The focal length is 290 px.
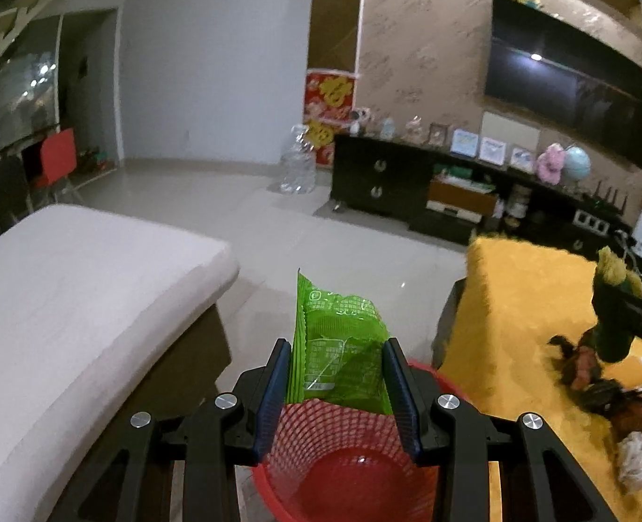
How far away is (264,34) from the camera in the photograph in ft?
5.114

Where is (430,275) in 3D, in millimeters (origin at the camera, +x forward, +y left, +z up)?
(1124, -445, -55)

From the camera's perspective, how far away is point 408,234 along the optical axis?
141.7 centimetres

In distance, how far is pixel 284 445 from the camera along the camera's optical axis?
0.250 meters

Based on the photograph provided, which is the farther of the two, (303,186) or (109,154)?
(109,154)

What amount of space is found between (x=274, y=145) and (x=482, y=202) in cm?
145.4

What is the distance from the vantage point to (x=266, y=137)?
6.512 feet

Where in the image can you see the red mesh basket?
(354, 491)

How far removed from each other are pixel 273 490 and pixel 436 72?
1876mm

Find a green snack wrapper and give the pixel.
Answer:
[337,341]

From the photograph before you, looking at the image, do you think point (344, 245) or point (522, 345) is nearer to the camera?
point (522, 345)

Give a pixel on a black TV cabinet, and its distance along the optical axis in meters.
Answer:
[362, 172], 1.389 meters

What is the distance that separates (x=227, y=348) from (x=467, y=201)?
1.280 metres

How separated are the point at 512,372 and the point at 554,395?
0.067 m

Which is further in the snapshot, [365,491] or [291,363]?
[365,491]

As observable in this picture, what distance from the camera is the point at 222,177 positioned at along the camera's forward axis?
2093 millimetres

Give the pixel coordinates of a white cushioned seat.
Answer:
(67, 302)

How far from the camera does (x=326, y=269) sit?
112.8cm

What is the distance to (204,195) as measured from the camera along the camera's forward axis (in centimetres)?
178.8

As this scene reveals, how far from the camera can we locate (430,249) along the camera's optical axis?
1299 millimetres

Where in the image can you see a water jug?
(297,166)

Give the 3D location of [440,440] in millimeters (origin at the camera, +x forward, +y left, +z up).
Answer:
(60, -31, -46)

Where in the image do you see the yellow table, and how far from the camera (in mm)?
[523, 321], 349 mm
